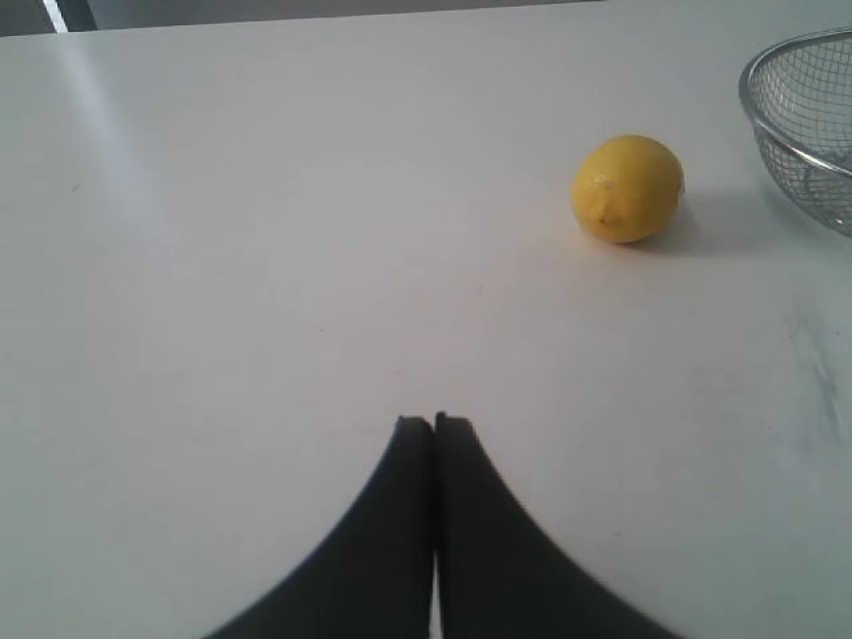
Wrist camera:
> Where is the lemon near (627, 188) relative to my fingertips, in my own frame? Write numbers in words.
Ten centimetres to the right; zero centimetres up; twenty-three centimetres forward.
